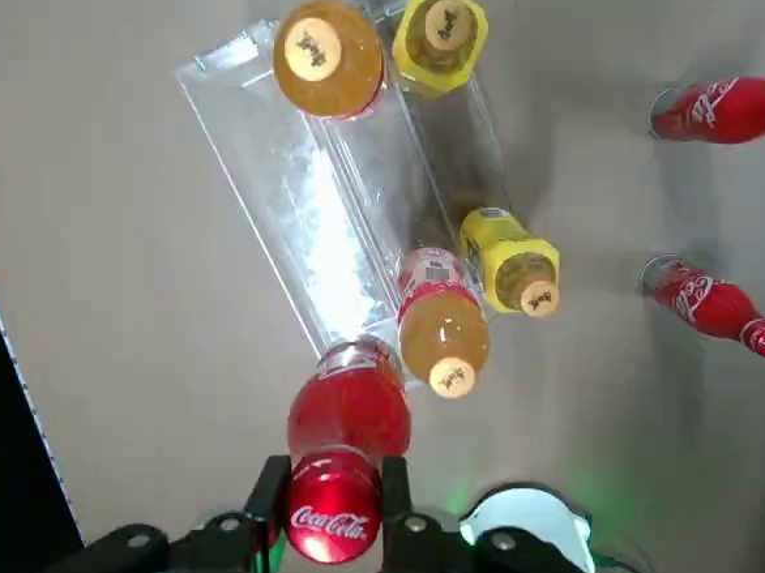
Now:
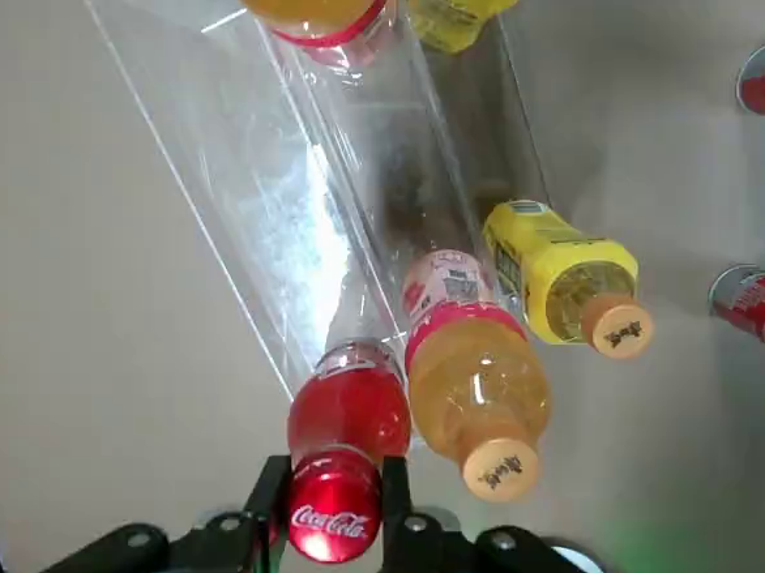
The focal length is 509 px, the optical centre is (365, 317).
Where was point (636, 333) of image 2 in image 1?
[548, 299]
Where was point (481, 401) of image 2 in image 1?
[443, 340]
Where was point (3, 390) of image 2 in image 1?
[84, 367]
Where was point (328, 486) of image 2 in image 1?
moved
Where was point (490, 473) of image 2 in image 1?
[445, 379]
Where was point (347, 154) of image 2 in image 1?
[355, 179]
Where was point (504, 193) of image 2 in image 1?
[476, 202]
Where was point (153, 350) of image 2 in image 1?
[205, 332]
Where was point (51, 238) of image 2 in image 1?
[127, 245]
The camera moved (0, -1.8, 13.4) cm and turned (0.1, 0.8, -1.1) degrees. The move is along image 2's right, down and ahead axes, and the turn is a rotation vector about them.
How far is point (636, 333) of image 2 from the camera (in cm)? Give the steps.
Same point in image 1: (548, 299)
Lens distortion: small
Corrected for the turn = (548, 299) rotated by (-0.1, -0.8, 1.1) degrees = (540, 303)
Disparity in x = 540 - 636 = -96 px
Pixels from centre = 540 - 365 = 175 px
Depth = (focal length * move right - pixels from centre * move ahead) / disparity = (509 * 0 - 175 * 13.4) / (-96) = (0 - 2345) / (-96) = -2345 / (-96) = 24.4 cm
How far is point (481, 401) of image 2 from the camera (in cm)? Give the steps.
Same point in image 1: (443, 340)
Lens distortion: small
Corrected for the turn = (443, 340) rotated by (-0.1, -0.8, 1.1) degrees = (435, 342)
Disparity in y = 342 - 401 = -59 px
Pixels from centre = 342 - 317 = 25 px
Depth = (focal length * move down - pixels from centre * move ahead) / disparity = (509 * (-1.8) - 25 * 13.4) / (-59) = (-916.2 - 335) / (-59) = -1251.2 / (-59) = 21.2 cm
